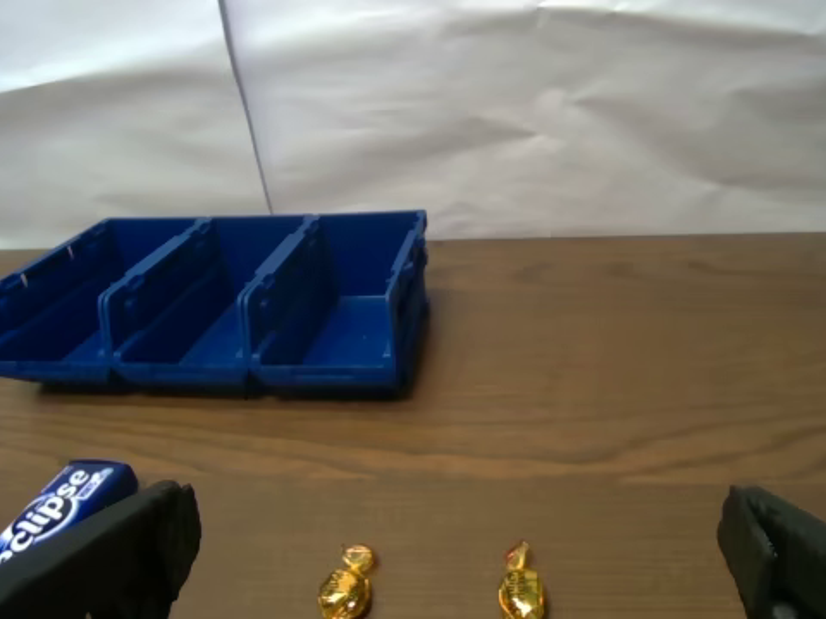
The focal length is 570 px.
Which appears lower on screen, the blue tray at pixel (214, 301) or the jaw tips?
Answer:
In the 2D image, the jaw tips appear lower than the blue tray at pixel (214, 301).
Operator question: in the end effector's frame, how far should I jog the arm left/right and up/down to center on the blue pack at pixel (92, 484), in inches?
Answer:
It's 8.0in left and 5.8in down.
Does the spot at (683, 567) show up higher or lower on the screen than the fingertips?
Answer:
The spot at (683, 567) is lower in the 2D image.
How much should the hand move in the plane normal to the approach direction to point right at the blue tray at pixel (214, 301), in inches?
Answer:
It's 8.7in left and 5.7in down.
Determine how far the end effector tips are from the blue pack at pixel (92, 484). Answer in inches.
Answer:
About 11.4in from the blue pack at pixel (92, 484).
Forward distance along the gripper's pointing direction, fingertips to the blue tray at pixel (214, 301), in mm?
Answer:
352mm from the fingertips.
